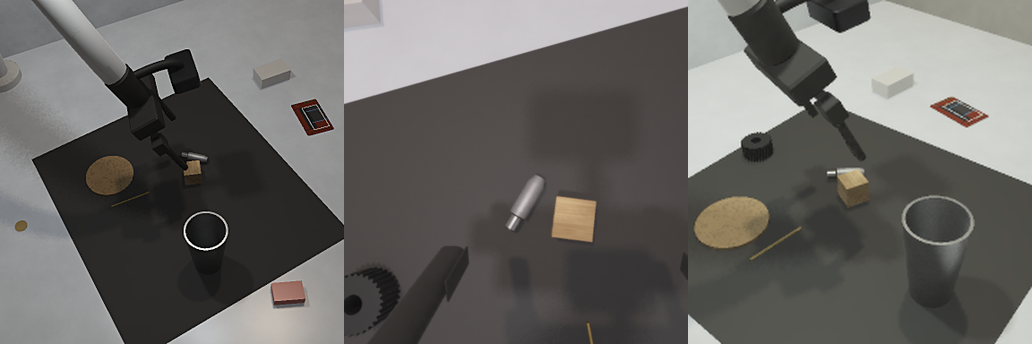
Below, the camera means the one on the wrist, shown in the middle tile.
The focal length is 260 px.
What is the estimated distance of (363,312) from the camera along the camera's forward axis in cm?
20.8

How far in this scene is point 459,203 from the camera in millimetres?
236

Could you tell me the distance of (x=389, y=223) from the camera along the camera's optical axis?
0.241 meters

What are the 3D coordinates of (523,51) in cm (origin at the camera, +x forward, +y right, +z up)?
(25.2, 0.9, 11.7)

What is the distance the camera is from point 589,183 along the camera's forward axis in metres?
0.223

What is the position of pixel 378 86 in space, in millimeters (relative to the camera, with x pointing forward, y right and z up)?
(264, -127, 81)

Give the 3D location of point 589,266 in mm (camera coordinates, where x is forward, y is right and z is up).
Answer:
(213, 64, -81)

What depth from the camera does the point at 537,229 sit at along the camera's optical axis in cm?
22.3

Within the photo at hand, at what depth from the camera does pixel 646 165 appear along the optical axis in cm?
21.9

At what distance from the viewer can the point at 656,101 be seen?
227 millimetres

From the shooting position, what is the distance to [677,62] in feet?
0.755

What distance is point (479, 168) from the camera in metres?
0.239

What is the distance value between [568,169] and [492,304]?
13.2 cm

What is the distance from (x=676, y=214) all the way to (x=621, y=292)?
0.083 m
